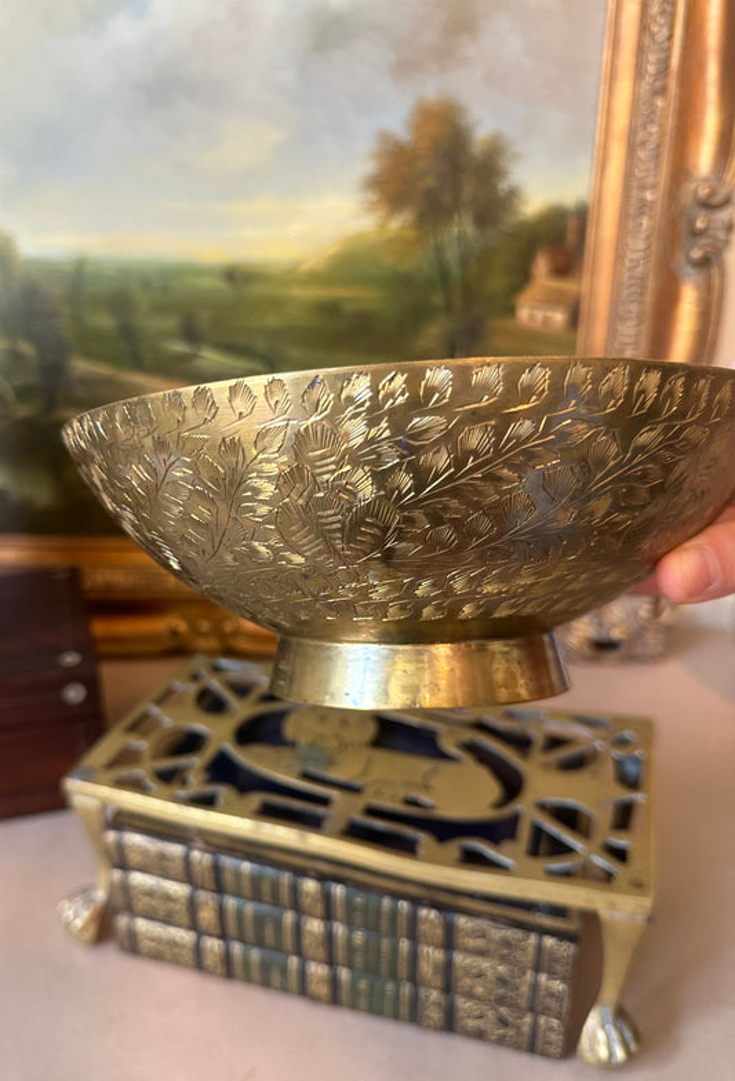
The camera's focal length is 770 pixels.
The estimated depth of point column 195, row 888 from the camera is twenty-seven centimetres.
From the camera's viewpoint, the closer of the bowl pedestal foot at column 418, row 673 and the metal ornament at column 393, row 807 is the bowl pedestal foot.
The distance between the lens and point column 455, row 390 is seventeen centimetres.
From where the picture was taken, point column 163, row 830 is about twenty-eight centimetres away.
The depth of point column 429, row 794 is twenty-eight centimetres.
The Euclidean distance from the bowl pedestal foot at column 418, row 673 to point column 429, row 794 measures eight centimetres.
